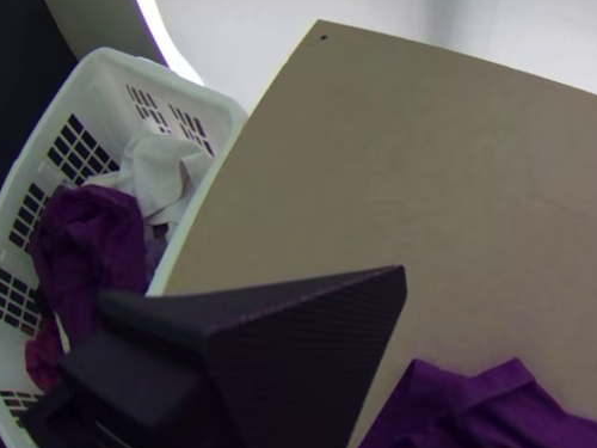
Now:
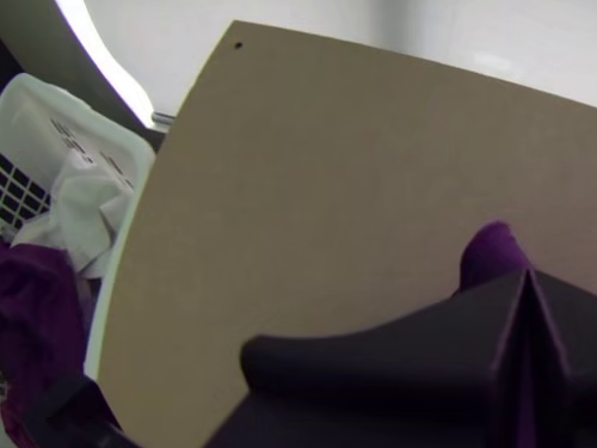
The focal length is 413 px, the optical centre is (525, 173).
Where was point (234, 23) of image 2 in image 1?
[318, 22]
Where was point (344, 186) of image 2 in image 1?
[408, 135]
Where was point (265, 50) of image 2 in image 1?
[345, 40]
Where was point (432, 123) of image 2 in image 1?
[474, 97]
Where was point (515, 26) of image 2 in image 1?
[537, 35]
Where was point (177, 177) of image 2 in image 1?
[271, 124]
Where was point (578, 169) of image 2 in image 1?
[582, 134]
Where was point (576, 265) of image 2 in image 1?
[578, 200]
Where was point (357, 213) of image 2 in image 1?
[417, 153]
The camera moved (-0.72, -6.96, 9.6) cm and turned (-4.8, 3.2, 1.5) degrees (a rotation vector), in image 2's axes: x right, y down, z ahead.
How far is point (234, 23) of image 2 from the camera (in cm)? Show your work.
In image 1: (318, 22)
Lens distortion: too large to triangulate
Depth by eye ≈ 27.9 cm
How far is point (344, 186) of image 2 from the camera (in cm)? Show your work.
In image 1: (408, 135)
Lens distortion: too large to triangulate
Depth by eye ≈ 25.4 cm
